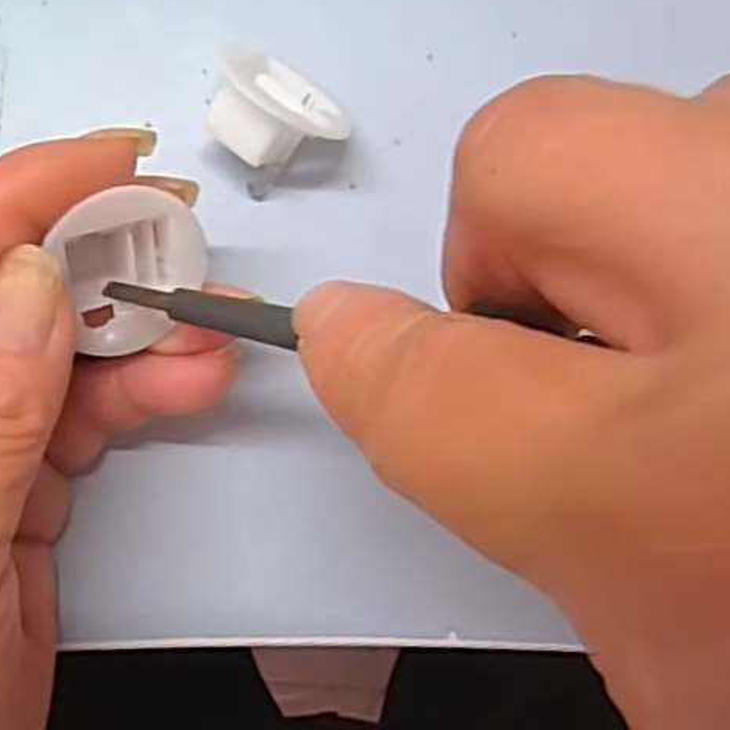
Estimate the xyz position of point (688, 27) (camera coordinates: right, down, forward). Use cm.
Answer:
(7.0, -7.6, 23.1)

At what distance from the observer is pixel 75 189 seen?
155 mm

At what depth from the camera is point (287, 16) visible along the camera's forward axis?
21.7 cm

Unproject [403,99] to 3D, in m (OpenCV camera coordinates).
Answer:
(0.008, -0.060, 0.219)

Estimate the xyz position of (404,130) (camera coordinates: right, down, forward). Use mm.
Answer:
(8, -53, 219)

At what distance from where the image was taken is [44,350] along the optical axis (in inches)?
6.04

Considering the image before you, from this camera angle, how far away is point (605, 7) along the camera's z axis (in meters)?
0.23

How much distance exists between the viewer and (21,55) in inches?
8.13

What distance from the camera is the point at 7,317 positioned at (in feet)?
0.49

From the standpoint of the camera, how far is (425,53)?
0.22 metres

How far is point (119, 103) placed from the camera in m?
0.21

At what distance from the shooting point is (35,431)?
151 mm
